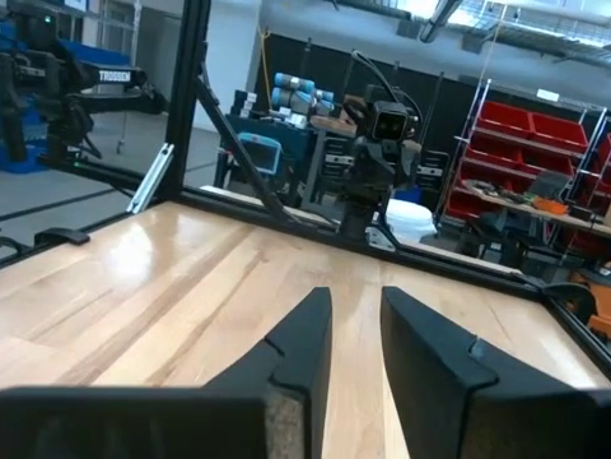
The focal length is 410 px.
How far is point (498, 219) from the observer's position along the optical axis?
299.6cm

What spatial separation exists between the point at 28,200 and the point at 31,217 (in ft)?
1.011

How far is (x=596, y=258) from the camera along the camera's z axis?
9.866 ft

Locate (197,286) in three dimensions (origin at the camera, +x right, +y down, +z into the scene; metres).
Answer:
(-0.130, 0.069, 0.504)

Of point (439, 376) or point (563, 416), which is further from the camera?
point (439, 376)

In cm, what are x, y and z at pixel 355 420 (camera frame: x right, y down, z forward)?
(4.3, 16.2, 34.8)

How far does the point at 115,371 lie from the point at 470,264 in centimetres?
65.3

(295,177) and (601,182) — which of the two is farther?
(601,182)

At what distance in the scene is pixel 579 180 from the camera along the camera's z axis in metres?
3.518

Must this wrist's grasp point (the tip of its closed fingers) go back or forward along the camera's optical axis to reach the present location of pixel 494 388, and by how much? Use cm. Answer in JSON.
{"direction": "back", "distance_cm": 5.2}

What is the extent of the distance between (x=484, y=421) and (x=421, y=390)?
0.074 feet

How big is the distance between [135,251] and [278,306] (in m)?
0.209

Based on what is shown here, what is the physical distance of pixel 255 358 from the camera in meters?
0.067

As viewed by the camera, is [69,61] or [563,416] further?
[69,61]

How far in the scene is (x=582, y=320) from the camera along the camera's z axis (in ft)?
2.339

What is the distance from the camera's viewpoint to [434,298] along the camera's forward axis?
2.103 ft

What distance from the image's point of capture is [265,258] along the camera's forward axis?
636mm

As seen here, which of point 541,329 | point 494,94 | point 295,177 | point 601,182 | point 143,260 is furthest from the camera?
point 494,94

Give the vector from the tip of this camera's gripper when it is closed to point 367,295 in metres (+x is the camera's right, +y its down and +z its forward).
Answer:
(0.077, 0.076, 0.488)

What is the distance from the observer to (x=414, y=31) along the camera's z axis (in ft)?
14.981

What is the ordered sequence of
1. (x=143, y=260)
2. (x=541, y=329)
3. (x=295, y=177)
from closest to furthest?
(x=143, y=260) → (x=541, y=329) → (x=295, y=177)

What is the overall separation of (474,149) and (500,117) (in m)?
0.383

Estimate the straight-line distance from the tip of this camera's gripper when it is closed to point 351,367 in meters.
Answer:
0.333

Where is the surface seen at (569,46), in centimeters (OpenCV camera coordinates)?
(279.0, -192.9, 427.5)

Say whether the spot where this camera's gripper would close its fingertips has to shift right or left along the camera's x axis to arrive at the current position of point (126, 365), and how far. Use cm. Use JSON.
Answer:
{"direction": "left", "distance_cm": 16.3}

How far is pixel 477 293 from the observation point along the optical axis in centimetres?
70.6

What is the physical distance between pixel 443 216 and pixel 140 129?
8.954 feet
